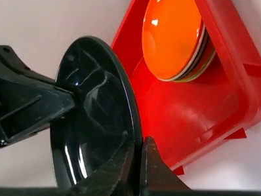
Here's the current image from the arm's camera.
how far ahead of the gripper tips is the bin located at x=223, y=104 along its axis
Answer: 14.8 centimeters
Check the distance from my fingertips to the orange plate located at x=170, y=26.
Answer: 26.9 centimeters
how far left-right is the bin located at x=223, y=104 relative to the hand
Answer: right: 10.4 centimeters
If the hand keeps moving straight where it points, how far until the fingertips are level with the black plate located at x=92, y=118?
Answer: 4.1 centimeters
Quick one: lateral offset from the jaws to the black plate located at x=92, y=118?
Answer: left: 3.9 centimeters
